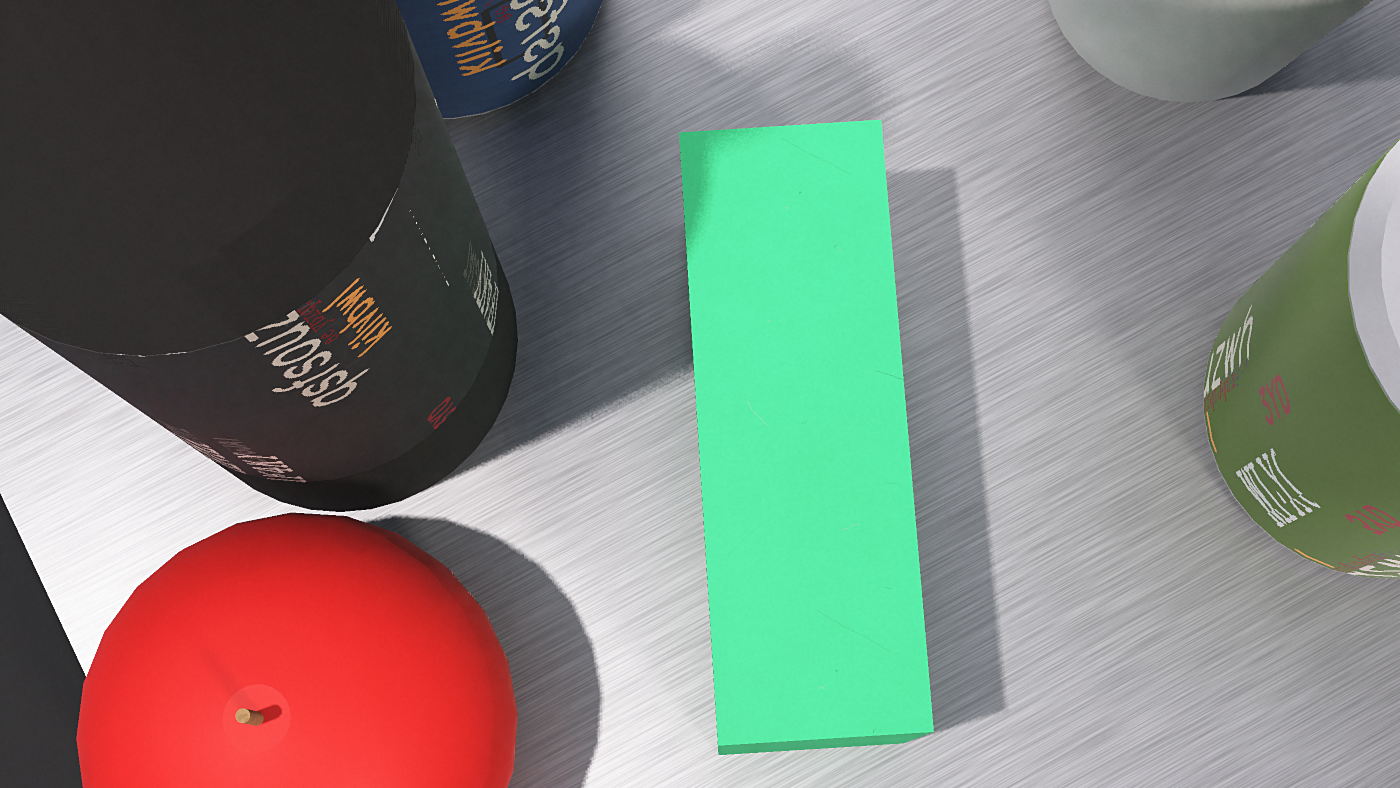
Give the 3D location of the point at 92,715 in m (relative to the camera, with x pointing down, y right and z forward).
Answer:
(0.058, -0.110, 0.360)

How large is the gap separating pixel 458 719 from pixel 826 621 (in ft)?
0.227

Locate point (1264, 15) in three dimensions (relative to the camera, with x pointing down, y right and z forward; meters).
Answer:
(-0.072, 0.107, 0.376)

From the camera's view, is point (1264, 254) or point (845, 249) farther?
point (1264, 254)

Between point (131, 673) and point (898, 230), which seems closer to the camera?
point (131, 673)

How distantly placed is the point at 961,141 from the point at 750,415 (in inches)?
4.24

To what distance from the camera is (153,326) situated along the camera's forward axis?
0.881ft

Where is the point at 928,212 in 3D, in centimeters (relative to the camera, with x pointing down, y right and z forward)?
(-4.1, 5.1, 44.3)

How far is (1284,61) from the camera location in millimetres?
424

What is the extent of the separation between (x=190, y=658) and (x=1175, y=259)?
22.8 centimetres

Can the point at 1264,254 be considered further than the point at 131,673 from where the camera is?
Yes

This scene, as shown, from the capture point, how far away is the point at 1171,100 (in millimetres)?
447

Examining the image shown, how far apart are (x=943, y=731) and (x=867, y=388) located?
0.088 meters

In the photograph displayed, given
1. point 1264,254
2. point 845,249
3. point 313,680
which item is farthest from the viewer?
point 1264,254

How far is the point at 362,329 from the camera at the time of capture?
31.2 cm

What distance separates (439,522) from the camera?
43.0 centimetres

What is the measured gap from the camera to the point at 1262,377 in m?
0.383

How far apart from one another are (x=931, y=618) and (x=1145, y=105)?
126 mm

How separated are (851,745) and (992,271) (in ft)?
0.359

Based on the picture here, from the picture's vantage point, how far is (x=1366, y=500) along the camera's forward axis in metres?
0.365

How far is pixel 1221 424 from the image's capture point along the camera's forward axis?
0.415 metres

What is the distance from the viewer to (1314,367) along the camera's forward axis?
352mm

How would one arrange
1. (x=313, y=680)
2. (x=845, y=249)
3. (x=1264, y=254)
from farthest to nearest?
(x=1264, y=254), (x=845, y=249), (x=313, y=680)
